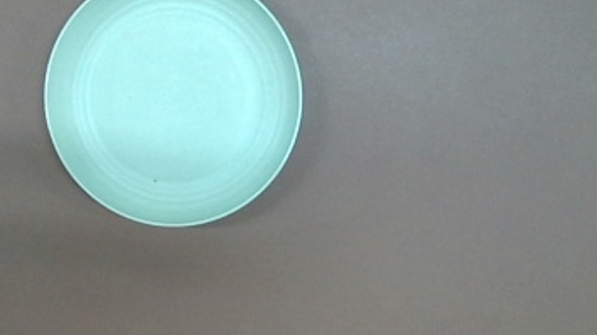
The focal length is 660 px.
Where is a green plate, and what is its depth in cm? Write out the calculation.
Position in the image: (172, 86)
Edges: (46, 97), (301, 97)
Size in pixels = 301 - 46 = 255 px
Actual size ~ 22.4 cm
Distance = focal length * actual size / size in pixels = 660 * 22.4 / 255 = 58.0 cm
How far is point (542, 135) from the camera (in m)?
0.59
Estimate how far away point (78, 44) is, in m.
0.57
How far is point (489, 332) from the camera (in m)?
0.61
